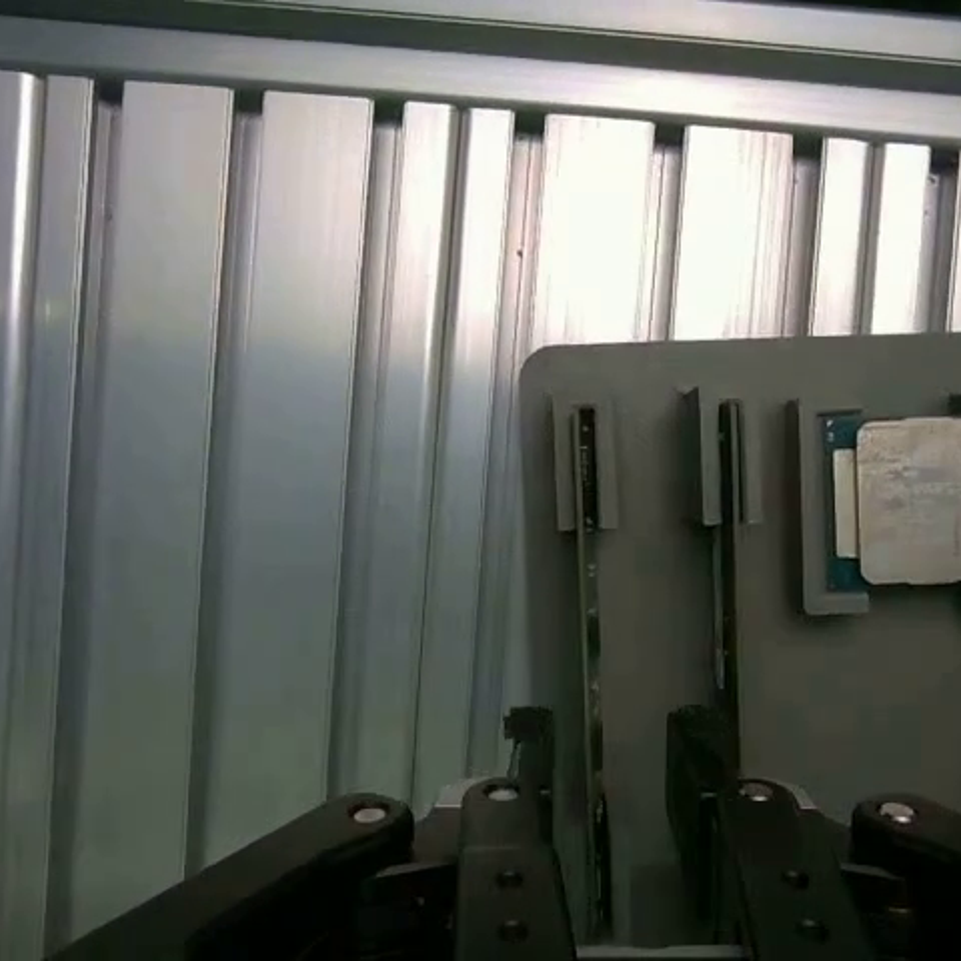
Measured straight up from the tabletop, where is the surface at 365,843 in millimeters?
Roughly 132 millimetres
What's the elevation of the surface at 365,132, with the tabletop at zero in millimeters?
Roughly 0 millimetres
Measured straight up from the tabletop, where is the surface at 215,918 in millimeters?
Roughly 147 millimetres
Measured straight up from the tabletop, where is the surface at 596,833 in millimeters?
Roughly 19 millimetres
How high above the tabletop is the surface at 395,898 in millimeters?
Roughly 133 millimetres
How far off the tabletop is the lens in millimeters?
Roughly 224 millimetres
